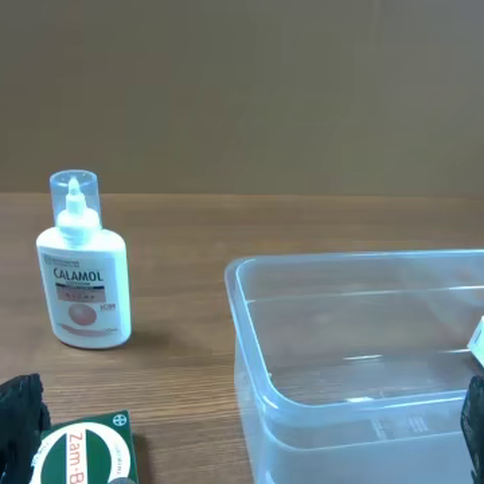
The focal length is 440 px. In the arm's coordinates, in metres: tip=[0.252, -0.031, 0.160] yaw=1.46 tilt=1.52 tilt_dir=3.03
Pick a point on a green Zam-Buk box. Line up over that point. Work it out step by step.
Green Zam-Buk box: pixel (86, 455)
Going straight down, the gripper lands: below the image
Gap right in the image ≈ -0.078 m
Gap up in the image ≈ 0.084 m
Image right, in the arm's axes = (cos(yaw), sin(yaw)) = (cos(1.46), sin(1.46)) = (0.111, 0.994)
Image up, in the arm's axes = (-sin(yaw), cos(yaw)) = (-0.994, 0.111)
Move = gap right * image right + gap up * image up = -0.078 * (0.111, 0.994) + 0.084 * (-0.994, 0.111) = (-0.092, -0.068) m
New position = tip + move = (0.252, -0.031) + (-0.092, -0.068) = (0.160, -0.099) m
Length of the move = sqrt((-0.092)^2 + (-0.068)^2) = 0.114 m
Lined up before moving (within 0.02 m)? 0.114 >= 0.02, so no
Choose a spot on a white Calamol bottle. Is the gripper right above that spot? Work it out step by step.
White Calamol bottle: pixel (81, 249)
Going straight down, the gripper lands: below the image
Gap right in the image ≈ -0.111 m
Gap up in the image ≈ 0.188 m
Image right, in the arm's axes = (cos(yaw), sin(yaw)) = (cos(1.46), sin(1.46)) = (0.111, 0.994)
Image up, in the arm's axes = (-sin(yaw), cos(yaw)) = (-0.994, 0.111)
Move = gap right * image right + gap up * image up = -0.111 * (0.111, 0.994) + 0.188 * (-0.994, 0.111) = (-0.199, -0.089) m
New position = tip + move = (0.252, -0.031) + (-0.199, -0.089) = (0.053, -0.120) m
Length of the move = sqrt((-0.199)^2 + (-0.089)^2) = 0.218 m
Lined up (within 0.02 m)? 0.218 >= 0.02, so no
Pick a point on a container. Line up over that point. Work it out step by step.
Container: pixel (355, 321)
Going straight down, the gripper lands: below the image
Gap right in the image ≈ 0.090 m
Gap up in the image ≈ 0.202 m
Image right, in the arm's axes = (cos(yaw), sin(yaw)) = (cos(1.46), sin(1.46)) = (0.111, 0.994)
Image up, in the arm's axes = (-sin(yaw), cos(yaw)) = (-0.994, 0.111)
Move = gap right * image right + gap up * image up = 0.090 * (0.111, 0.994) + 0.202 * (-0.994, 0.111) = (-0.191, 0.112) m
New position = tip + move = (0.252, -0.031) + (-0.191, 0.112) = (0.061, 0.081) m
Length of the move = sqrt((-0.191)^2 + 0.112^2) = 0.221 m
Lined up before moving (within 0.02 m)? 0.221 >= 0.02, so no
